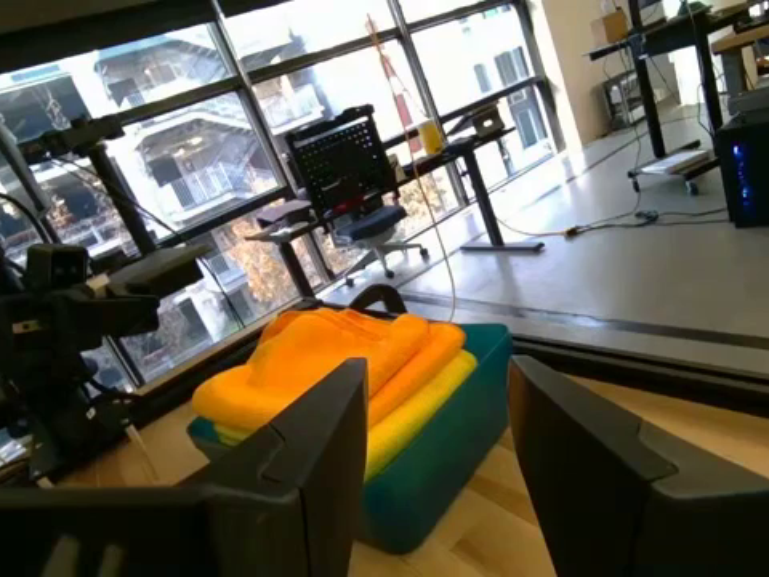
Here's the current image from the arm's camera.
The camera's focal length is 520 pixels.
Input: Tell me the sideways offset of the orange towel located at (407, 347) relative to the end effector.
Output: Looks like 0.3 cm to the left.
Input: How far must the end effector move forward until its tips are level with the orange towel located at (407, 347)?
Output: Looks like 25.5 cm.
Input: Robot, how far up or down in your own frame do you need to shift to line up with the teal bin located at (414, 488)?
Output: Nudge it 17.0 cm down.
Input: How far forward, along the gripper's axis, is the yellow towel located at (390, 435) from the tips of the jaws?
Output: 18.3 cm ahead.
Input: From the jaws, how far left or right is the yellow towel located at (390, 435)?
Output: Around 1.5 cm to the left.
Input: Compute the distance along the gripper's forward axis from the finger tips to the teal bin.
Output: Around 16.0 cm forward.
Input: Tell me whether the yellow towel located at (390, 435) is above or below the gripper axis in the wrist view, and how far.
Output: Just 14.7 cm down.
